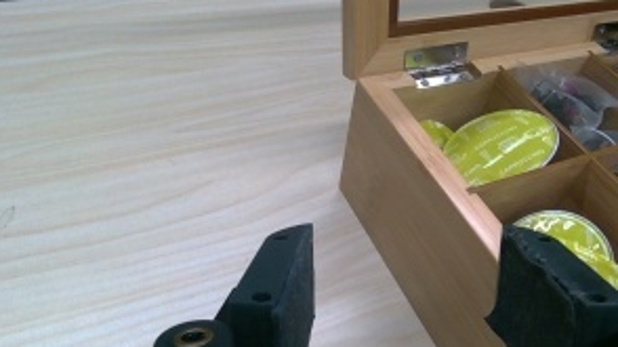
Q1. Does the width of the hinge at <438, 66> exceed 1.5 inches?
A1. no

